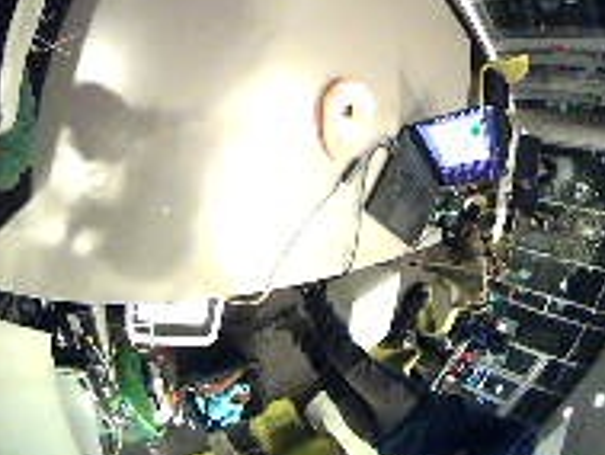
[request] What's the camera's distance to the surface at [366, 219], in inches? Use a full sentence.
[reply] The surface at [366, 219] sits 23.4 inches from the camera.
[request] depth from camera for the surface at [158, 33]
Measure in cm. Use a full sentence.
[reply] The distance between the lens and the surface at [158, 33] is 21.1 centimetres.
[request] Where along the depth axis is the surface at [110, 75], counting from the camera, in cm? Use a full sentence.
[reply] The estimated depth of the surface at [110, 75] from the camera is 20.3 centimetres.
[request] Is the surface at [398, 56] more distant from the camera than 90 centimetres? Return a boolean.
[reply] False
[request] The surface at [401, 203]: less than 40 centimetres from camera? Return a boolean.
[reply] False
